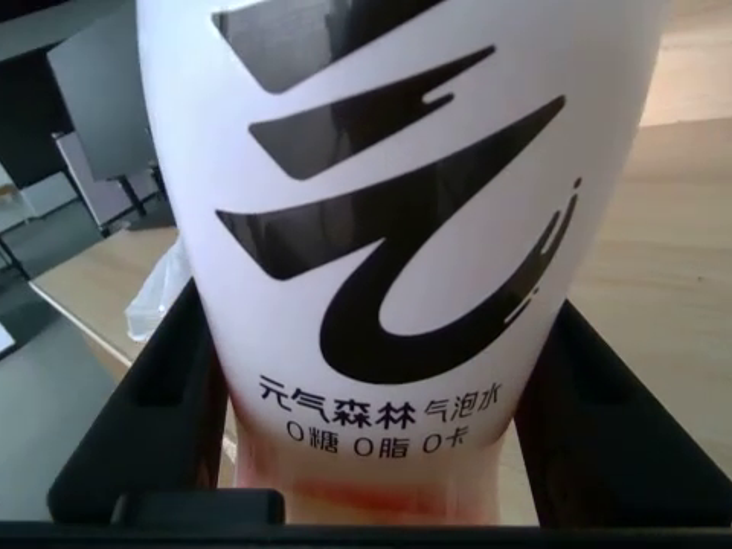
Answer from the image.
**Question:** what depth is pixel (x=322, y=292) at
A rough figure will do.
**Answer:** Roughly 7 cm from the viewpoint.

**Question:** Need to know if pixel (x=610, y=148) is further from the camera than pixel (x=409, y=493).
**Answer:** no

**Question:** How far away from the viewer does pixel (x=667, y=467) sit? A rough figure will do.
**Answer:** 7 cm.

**Question:** Please estimate how far pixel (x=667, y=467) lies from pixel (x=288, y=383). A rough figure will do.
**Answer:** I get 5 cm.

**Question:** What's the depth of pixel (x=639, y=446) in this frame? A rough figure will do.
**Answer:** That's 7 cm.

**Question:** What's the distance from my viewpoint to pixel (x=288, y=383)? A rough figure will do.
**Answer:** About 8 cm from the camera.

**Question:** How far away from the viewer does pixel (x=113, y=429) sit? A rough figure will do.
**Answer:** 7 cm from the camera.

